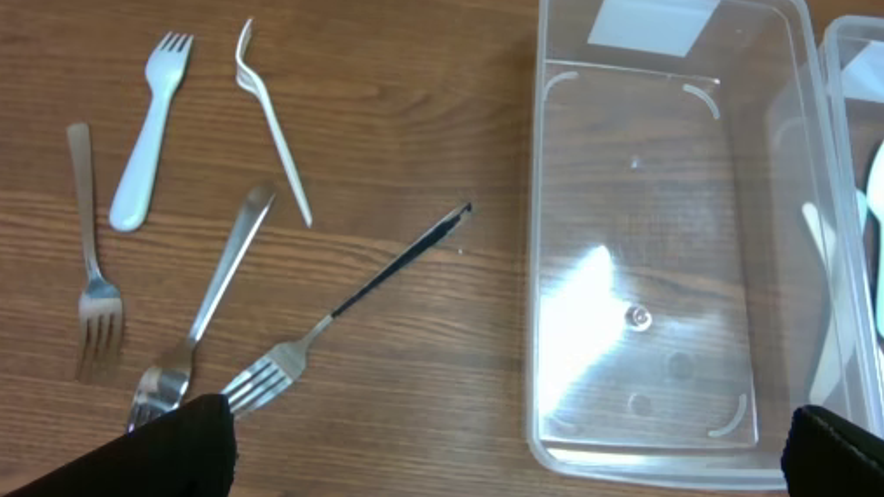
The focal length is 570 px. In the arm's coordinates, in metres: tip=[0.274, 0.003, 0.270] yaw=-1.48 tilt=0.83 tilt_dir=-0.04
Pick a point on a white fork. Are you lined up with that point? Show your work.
White fork: pixel (147, 135)
Spot straight below the gripper: (447, 433)
Gap right in the image ≈ -0.217 m
Gap up in the image ≈ 0.193 m
Image right, in the arm's axes = (cos(yaw), sin(yaw)) = (cos(-1.48), sin(-1.48)) = (0.091, -0.996)
Image up, in the arm's axes = (-sin(yaw), cos(yaw)) = (0.996, 0.091)
Move = gap right · image right + gap up · image up = -0.217 · (0.091, -0.996) + 0.193 · (0.996, 0.091) = (0.172, 0.234) m
Target = tip + move = (0.274, 0.003) + (0.172, 0.234) = (0.446, 0.237) m
Length of the move = √(0.172² + 0.234²) = 0.290 m
Lined up (within 0.02 m)? 0.290 ≥ 0.02, so no
